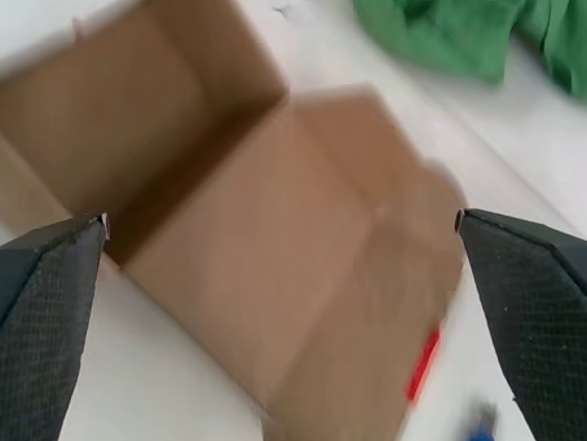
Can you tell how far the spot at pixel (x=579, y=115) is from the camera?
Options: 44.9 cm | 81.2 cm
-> 44.9 cm
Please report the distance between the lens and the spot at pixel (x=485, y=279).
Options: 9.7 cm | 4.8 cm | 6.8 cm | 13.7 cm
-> 9.7 cm
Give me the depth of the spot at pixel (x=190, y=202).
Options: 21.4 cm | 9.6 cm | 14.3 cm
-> 21.4 cm
